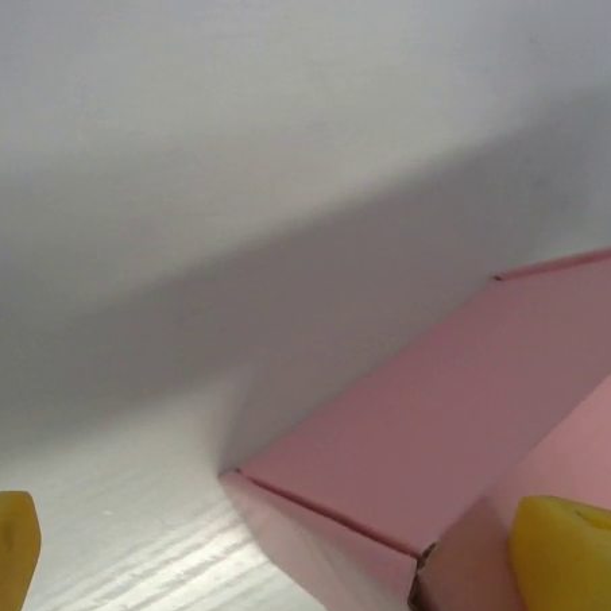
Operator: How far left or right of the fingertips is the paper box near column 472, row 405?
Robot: right 4.9 centimetres
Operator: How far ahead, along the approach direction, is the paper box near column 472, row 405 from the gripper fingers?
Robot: 4.2 centimetres
